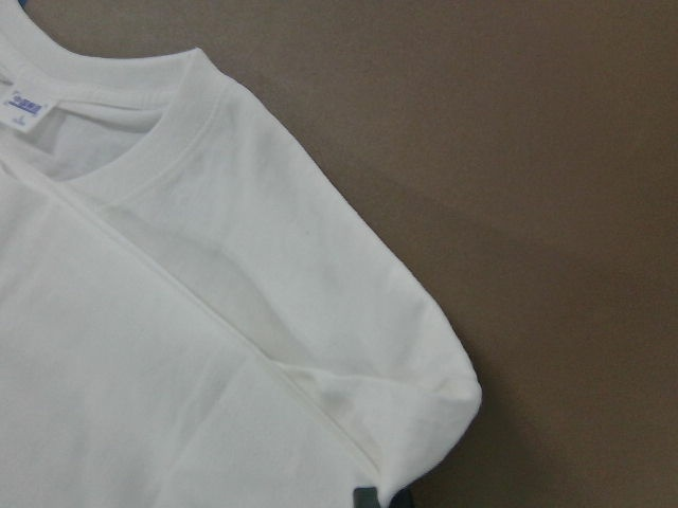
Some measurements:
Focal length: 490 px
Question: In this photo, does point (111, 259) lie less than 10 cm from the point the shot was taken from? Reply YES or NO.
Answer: NO

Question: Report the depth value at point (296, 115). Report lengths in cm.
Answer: Approximately 22.7 cm

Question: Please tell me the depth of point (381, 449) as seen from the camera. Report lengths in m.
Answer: Approximately 0.171 m

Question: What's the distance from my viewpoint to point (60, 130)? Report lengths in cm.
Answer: Approximately 24.8 cm

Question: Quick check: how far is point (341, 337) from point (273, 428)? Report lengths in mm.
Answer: Approximately 45 mm

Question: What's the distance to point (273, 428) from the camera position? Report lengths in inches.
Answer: Approximately 7.7 in

